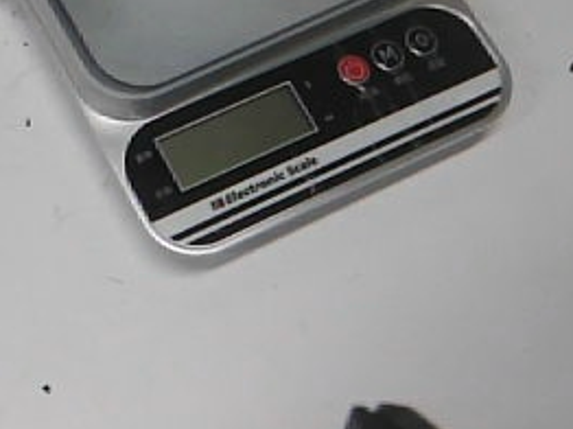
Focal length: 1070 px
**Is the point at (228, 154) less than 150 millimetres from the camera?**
Nope

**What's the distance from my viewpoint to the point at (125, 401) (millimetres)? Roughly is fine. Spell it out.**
Three hundred forty-five millimetres

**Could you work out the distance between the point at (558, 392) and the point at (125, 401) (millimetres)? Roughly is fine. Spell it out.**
One hundred forty-seven millimetres

